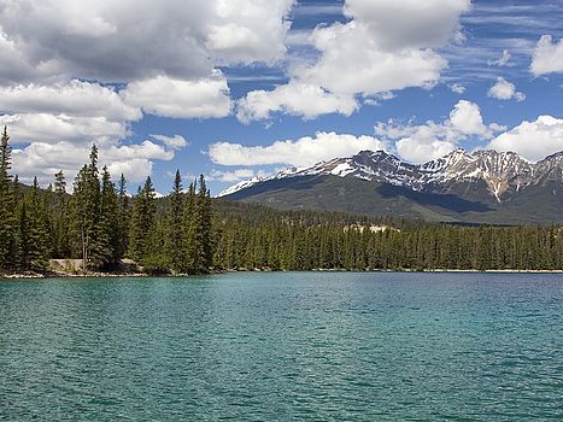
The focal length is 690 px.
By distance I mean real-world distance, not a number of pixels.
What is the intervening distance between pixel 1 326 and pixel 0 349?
536 inches

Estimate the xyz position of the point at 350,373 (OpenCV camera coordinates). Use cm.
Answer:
(424, 979, 4237)

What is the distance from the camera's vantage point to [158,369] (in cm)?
4388

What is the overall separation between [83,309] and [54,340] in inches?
1034

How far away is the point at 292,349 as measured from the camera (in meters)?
52.6

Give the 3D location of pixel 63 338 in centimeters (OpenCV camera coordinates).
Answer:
(-1706, 998, 5694)

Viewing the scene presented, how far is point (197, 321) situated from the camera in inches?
2818

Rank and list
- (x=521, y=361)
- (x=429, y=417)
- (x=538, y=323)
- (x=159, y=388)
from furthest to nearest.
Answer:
(x=538, y=323), (x=521, y=361), (x=159, y=388), (x=429, y=417)

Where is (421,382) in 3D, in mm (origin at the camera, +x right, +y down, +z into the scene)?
(7953, 9686, 39240)

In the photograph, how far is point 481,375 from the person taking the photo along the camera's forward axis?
41252 millimetres

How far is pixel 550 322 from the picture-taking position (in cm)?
7242

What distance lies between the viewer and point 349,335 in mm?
61047

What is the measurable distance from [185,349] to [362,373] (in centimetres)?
1543

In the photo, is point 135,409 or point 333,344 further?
point 333,344

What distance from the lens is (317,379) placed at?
40449mm

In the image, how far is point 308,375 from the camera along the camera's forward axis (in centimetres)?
4153

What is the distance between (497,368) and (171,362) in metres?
21.0

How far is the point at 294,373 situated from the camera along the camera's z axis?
4234cm

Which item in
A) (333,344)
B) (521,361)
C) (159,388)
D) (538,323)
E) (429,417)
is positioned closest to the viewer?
(429,417)

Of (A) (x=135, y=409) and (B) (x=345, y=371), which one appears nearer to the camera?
(A) (x=135, y=409)

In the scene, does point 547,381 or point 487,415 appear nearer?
point 487,415

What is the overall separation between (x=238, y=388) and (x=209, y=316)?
129 ft

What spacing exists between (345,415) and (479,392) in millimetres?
8801
